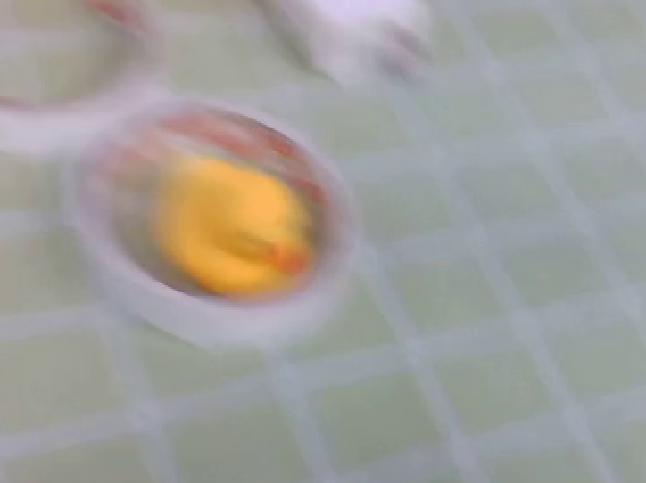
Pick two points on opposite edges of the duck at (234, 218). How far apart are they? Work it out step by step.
Actual span ~ 4.3 cm
Opposite edges: (211, 291), (252, 167)
Span in the image = sqrt((252 - 211)**2 + (291 - 167)**2) = 131 px
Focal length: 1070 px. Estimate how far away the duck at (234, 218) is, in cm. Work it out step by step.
Distance from the camera = focal length * actual span / span in the image = 1070 * 4.3 / 131 = 35.1 cm
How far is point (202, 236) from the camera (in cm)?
35.7
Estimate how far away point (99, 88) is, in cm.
40.3
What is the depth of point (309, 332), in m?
0.370
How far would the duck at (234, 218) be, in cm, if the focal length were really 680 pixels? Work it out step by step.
Distance from the camera = focal length * actual span / span in the image = 680 * 4.3 / 131 = 22.3 cm
